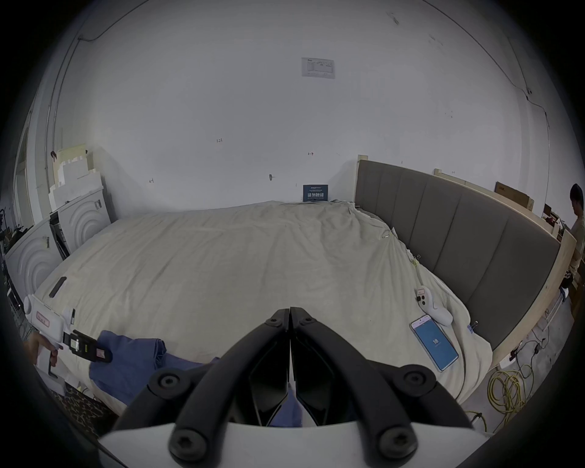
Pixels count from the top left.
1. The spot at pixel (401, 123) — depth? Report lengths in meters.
I'd say 0.97m.
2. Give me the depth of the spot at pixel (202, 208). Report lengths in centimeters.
Roughly 119cm from the viewpoint.
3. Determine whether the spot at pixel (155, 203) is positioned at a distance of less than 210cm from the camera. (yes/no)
yes
